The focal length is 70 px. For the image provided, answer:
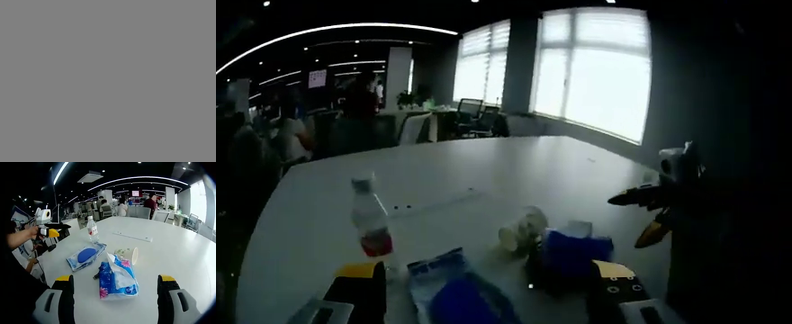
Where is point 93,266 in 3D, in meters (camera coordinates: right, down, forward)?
(-0.093, 0.099, 0.302)

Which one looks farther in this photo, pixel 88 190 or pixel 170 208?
pixel 88 190

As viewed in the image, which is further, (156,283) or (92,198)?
(92,198)

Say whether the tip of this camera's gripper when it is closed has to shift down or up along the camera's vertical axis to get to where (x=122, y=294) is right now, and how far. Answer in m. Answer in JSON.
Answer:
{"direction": "down", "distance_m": 0.056}

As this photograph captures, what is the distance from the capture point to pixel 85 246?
1.363 feet

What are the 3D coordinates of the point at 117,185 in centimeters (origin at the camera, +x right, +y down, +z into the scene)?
(25.3, -451.5, 410.9)

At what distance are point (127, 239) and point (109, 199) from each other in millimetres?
5466

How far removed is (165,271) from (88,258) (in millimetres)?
361

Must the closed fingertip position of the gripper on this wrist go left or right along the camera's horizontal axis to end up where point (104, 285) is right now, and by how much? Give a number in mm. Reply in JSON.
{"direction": "left", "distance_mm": 40}

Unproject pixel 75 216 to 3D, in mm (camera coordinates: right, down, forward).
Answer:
(-2782, -2029, 4400)

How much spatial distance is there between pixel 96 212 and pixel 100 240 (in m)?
3.857

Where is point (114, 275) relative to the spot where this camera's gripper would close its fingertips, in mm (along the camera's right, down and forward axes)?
(-11, 25, 44)

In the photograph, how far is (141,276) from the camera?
23.7 centimetres

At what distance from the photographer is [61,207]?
3.948 metres

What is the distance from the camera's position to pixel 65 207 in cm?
418.2

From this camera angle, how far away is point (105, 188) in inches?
174.73

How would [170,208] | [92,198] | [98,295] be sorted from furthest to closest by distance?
1. [92,198]
2. [170,208]
3. [98,295]

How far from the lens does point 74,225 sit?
195.1cm

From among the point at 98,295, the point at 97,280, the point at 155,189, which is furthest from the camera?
the point at 155,189

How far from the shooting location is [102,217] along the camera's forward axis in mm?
3420

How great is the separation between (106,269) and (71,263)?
0.668 ft

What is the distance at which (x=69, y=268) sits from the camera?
0.293 metres

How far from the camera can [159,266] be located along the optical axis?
0.254 meters

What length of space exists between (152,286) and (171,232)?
57.3cm

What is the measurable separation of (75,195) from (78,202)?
68.8 centimetres

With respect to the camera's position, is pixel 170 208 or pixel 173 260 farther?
pixel 170 208

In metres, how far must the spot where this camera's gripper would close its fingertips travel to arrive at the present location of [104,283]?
0.091
